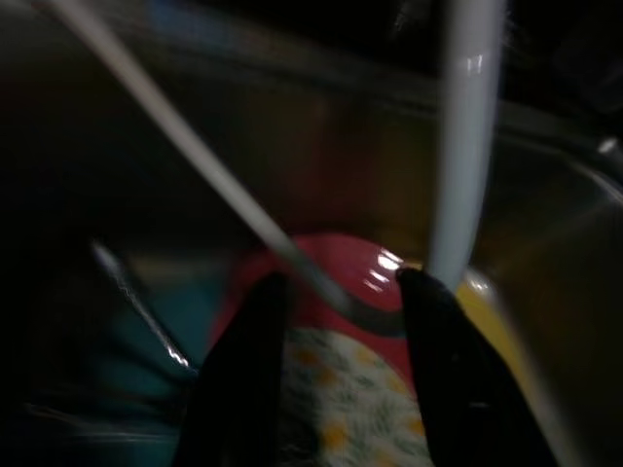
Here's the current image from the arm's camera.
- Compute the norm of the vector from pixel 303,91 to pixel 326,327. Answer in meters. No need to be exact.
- 0.18 meters
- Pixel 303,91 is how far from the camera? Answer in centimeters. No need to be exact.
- 21 centimeters
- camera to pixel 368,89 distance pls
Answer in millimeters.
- 224 millimeters
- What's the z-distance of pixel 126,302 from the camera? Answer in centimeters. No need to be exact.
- 28 centimeters
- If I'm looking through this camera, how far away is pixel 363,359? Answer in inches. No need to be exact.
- 12 inches
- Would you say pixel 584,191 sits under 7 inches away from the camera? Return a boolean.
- false
